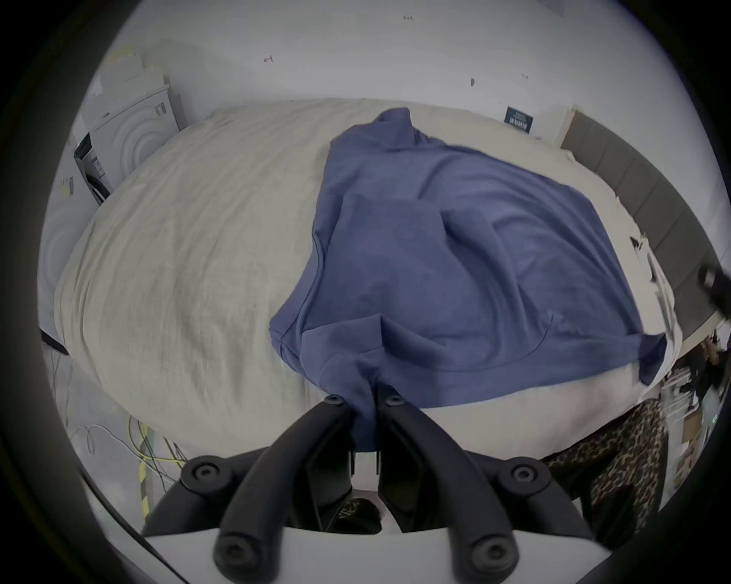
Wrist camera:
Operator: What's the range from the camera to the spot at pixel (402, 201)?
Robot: 209 mm from the camera.
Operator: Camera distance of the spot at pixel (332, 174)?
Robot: Maybe 236 mm.
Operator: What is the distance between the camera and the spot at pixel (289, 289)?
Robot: About 173 mm.
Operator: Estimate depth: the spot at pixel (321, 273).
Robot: 171 mm.
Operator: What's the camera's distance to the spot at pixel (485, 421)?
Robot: 130 mm or so.
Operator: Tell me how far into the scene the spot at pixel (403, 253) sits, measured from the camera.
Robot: Roughly 178 mm from the viewpoint.
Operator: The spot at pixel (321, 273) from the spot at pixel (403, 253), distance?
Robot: 69 mm
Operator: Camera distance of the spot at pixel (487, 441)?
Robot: Approximately 122 mm.
